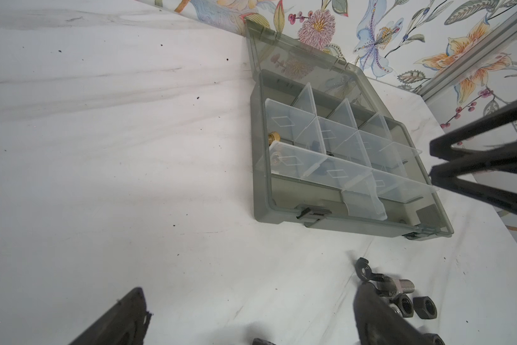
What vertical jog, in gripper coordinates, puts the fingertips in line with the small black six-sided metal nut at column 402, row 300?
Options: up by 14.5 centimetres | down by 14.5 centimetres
down by 14.5 centimetres

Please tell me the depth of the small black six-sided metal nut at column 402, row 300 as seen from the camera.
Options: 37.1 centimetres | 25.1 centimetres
25.1 centimetres

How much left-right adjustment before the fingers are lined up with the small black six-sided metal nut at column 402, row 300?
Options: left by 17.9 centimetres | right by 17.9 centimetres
right by 17.9 centimetres

